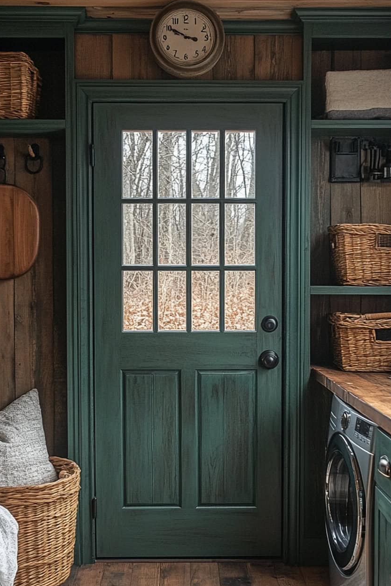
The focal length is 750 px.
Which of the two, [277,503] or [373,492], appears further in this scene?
[277,503]

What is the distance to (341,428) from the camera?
2.85 meters

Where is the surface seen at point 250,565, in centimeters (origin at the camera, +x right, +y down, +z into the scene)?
(25, 125, 339)

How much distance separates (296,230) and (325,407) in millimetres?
823

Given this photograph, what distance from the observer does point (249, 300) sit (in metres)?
3.45

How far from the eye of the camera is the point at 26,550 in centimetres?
294

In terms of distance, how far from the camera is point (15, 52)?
10.7ft

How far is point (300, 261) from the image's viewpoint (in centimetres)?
342

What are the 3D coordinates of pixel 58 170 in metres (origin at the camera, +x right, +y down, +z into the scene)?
(-0.64, -0.57, 3.50)

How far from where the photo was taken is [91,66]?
3422mm

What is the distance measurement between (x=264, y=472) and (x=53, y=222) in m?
1.52

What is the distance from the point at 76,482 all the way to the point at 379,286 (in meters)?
1.58

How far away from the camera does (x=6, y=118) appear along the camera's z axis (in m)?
3.31

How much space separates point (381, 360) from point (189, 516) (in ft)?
3.69

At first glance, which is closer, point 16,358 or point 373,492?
point 373,492

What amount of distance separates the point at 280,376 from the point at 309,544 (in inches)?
30.7

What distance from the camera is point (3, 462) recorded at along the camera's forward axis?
3.06 metres

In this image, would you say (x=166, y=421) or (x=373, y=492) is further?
(x=166, y=421)

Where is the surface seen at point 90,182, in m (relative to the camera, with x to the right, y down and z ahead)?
(-0.47, -0.50, 3.40)

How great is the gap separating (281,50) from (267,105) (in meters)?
0.26

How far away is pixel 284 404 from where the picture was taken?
3.45 metres
